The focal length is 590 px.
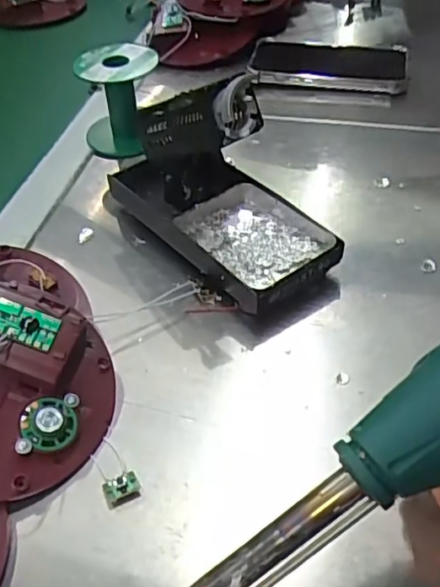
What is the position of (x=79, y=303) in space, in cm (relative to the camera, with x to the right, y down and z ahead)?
(-8.6, 0.6, 35.9)

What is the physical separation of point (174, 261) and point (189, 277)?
0.74 inches

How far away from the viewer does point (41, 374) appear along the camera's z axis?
0.302 metres

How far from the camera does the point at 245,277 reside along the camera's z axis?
1.243ft

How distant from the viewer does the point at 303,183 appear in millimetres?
469

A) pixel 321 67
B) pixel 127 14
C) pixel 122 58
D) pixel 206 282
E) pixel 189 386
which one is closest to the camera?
pixel 189 386

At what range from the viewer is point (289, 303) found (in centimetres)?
37.0

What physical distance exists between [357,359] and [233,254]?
0.351ft

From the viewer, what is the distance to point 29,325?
1.012 ft

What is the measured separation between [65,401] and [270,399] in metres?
0.110

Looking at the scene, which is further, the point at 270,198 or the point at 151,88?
the point at 151,88

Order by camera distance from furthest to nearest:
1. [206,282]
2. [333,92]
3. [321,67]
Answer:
1. [321,67]
2. [333,92]
3. [206,282]

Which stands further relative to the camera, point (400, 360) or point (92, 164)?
point (92, 164)

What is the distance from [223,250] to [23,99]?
75.8 cm

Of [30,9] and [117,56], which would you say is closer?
[117,56]

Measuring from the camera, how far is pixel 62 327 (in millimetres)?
316

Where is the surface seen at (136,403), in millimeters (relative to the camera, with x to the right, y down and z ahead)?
(-46, 61, 323)

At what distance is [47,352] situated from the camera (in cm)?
30.4

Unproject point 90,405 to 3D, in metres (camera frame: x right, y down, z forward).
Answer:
(-0.069, 0.059, 0.309)

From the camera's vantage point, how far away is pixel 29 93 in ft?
3.269

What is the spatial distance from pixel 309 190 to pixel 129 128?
0.163 meters

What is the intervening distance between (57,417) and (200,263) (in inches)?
5.58

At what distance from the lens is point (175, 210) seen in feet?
1.407
